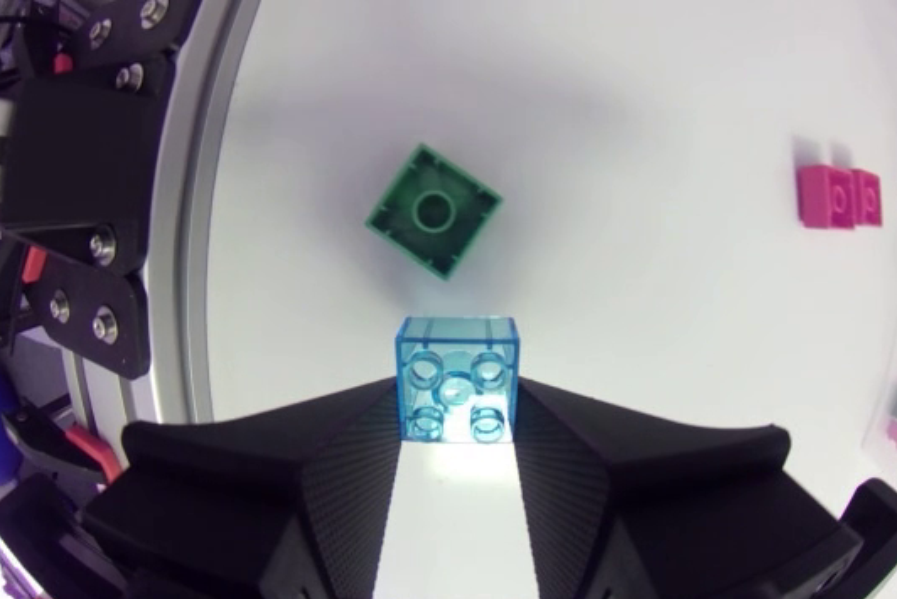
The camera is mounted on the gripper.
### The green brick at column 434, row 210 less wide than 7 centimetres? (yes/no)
yes

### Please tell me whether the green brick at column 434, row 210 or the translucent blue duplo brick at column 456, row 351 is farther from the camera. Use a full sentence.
Of the pair the green brick at column 434, row 210 and the translucent blue duplo brick at column 456, row 351, the one farther out is the green brick.

